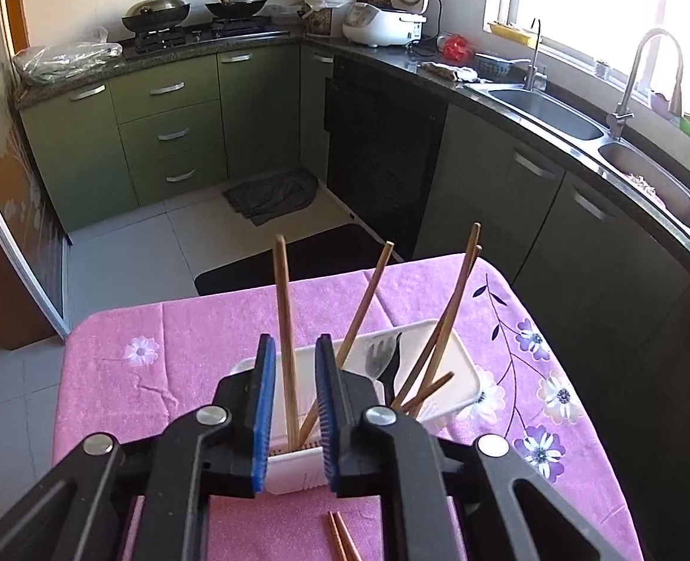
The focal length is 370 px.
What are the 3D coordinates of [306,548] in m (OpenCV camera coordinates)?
(-0.023, 0.233, 0.252)

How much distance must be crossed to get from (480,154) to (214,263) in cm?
111.7

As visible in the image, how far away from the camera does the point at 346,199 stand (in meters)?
1.639

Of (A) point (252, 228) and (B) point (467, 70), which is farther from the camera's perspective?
(A) point (252, 228)

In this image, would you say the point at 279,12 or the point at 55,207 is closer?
the point at 55,207

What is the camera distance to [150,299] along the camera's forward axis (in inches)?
51.05

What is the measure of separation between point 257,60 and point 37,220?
1174 mm

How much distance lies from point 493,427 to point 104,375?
0.428 metres

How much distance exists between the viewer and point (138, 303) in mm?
1274

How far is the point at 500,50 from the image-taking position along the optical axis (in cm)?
119.8

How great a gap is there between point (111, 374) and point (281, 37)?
157.3 cm

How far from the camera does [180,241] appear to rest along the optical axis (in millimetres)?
1534

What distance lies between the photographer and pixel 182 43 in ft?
3.979

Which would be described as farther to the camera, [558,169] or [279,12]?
[279,12]

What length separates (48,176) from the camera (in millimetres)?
1137

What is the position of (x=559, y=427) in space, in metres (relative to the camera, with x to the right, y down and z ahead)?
(0.255, 0.171, 0.347)

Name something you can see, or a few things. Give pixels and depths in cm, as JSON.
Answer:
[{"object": "holder", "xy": [297, 470], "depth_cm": 20.5}]

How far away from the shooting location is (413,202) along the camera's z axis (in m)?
1.248
